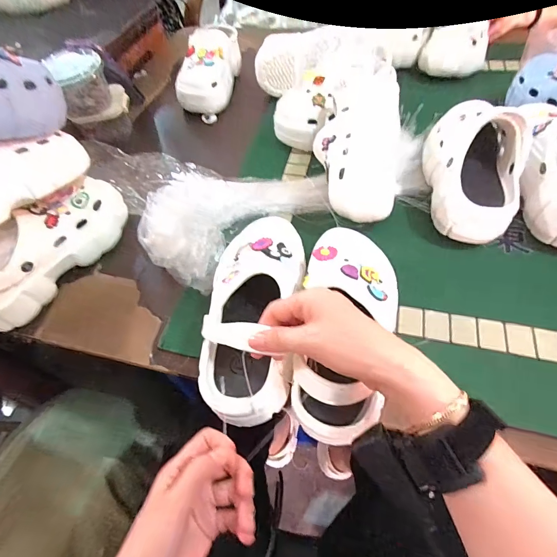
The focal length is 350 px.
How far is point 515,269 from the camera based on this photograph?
18.79 inches

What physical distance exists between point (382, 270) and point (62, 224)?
0.450m

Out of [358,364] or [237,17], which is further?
[237,17]

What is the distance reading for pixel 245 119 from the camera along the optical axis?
2.600ft

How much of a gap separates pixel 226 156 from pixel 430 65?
0.461 metres

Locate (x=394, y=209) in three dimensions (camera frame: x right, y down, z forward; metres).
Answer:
(0.177, -0.105, 0.526)

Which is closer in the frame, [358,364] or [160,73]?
[358,364]

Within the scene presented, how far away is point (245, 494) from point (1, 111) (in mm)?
500

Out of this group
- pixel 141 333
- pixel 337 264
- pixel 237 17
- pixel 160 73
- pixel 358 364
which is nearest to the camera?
pixel 358 364

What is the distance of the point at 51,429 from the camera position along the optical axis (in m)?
0.674

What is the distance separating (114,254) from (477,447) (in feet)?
1.768

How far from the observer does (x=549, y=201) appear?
0.451 m

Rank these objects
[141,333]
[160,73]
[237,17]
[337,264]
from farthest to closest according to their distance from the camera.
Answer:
[237,17] → [160,73] → [141,333] → [337,264]

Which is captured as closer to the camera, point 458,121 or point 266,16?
point 458,121

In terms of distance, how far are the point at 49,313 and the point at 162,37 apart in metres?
0.845

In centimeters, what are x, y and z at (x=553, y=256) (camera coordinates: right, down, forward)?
(36.8, -3.0, 46.3)

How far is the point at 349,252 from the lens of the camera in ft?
1.332

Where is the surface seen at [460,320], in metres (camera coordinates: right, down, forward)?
(0.225, 0.053, 0.427)

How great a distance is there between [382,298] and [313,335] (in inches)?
4.86

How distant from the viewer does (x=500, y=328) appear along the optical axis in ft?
1.369

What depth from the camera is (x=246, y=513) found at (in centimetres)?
27.9

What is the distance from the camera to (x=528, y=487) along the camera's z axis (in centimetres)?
19.6

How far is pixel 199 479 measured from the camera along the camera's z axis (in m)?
0.284
